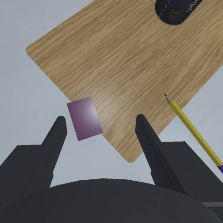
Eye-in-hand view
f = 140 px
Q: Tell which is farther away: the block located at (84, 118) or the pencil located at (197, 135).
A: The pencil, I'd say.
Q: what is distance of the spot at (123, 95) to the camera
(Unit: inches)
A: That's 7.6 in.
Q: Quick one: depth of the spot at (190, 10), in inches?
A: Maybe 7.8 in.
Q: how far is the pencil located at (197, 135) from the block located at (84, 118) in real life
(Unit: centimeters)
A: Just about 14.9 cm.
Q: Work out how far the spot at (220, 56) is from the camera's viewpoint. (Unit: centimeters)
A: The spot at (220, 56) sits about 23.6 cm away.
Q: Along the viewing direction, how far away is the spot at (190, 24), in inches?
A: That's 9.3 in.
